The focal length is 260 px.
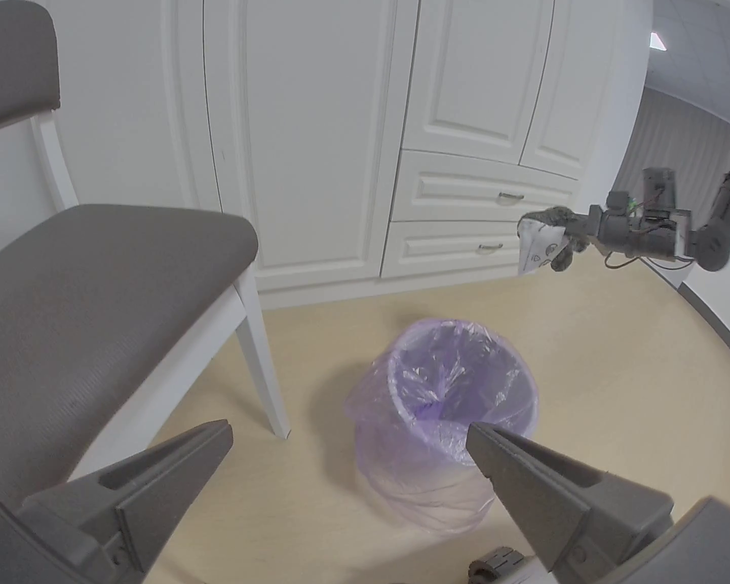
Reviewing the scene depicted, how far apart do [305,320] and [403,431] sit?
50.1cm

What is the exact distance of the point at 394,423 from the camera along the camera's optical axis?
0.977 ft

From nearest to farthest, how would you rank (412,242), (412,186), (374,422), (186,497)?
(186,497) → (374,422) → (412,186) → (412,242)

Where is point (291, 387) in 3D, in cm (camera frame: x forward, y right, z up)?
(55.9, -16.5, -21.7)

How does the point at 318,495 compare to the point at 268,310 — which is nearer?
the point at 318,495

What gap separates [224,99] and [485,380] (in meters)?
0.67

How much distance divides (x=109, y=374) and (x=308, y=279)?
2.035 ft

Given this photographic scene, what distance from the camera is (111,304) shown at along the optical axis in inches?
4.64

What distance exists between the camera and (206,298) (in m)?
0.15

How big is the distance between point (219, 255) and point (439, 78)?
0.59 meters

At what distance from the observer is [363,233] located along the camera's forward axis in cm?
67.0

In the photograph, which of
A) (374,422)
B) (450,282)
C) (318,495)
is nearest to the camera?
(374,422)

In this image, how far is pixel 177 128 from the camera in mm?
372

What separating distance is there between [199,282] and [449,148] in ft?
2.10

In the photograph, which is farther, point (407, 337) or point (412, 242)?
point (412, 242)

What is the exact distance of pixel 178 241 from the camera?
0.581 ft

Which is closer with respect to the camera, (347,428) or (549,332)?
(347,428)

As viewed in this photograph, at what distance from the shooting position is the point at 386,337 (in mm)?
716

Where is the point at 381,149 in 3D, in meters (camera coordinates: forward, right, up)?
(0.542, 0.039, 0.317)

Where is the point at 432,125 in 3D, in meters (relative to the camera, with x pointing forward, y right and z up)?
(0.537, 0.160, 0.382)

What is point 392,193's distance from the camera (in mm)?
622

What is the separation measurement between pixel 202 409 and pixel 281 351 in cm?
23.7

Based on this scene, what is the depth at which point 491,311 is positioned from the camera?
2.797ft
